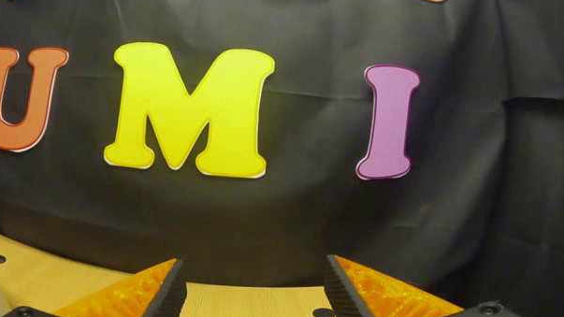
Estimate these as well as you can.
nearer item, the surface at (452, 93) vs the surface at (107, 156): the surface at (107, 156)
nearer item, the surface at (144, 94) vs the surface at (207, 265): the surface at (144, 94)
depth of the surface at (224, 120): 627 mm
Euclidean distance the surface at (207, 265) to the surface at (403, 2): 944 mm
dist the surface at (144, 94) to the surface at (107, 156): 179 mm
depth reading for the surface at (403, 2): 687 mm
distance camera to the surface at (316, 114): 663 mm
measured distance the surface at (224, 120) to the surface at (316, 114): 204 mm
